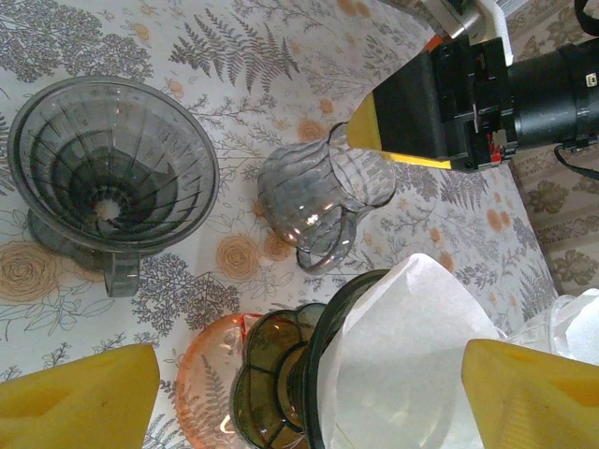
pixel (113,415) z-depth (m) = 0.07
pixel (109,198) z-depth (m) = 0.26
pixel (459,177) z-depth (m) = 0.57
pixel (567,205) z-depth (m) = 0.68
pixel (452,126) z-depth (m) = 0.20
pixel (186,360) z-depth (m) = 0.25
